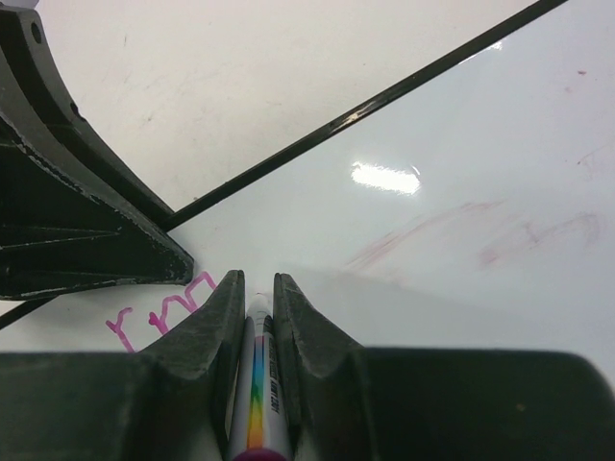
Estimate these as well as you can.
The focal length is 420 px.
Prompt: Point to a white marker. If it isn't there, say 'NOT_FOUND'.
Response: x=258, y=404

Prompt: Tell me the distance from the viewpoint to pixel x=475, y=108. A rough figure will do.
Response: 7 in.

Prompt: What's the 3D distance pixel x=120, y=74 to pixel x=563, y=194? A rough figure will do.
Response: 18 in.

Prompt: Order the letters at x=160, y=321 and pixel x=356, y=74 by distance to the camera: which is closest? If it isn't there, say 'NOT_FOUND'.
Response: The letters at x=160, y=321.

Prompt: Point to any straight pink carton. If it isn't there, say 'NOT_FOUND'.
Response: NOT_FOUND

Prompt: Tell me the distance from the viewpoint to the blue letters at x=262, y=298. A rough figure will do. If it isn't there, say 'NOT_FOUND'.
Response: NOT_FOUND

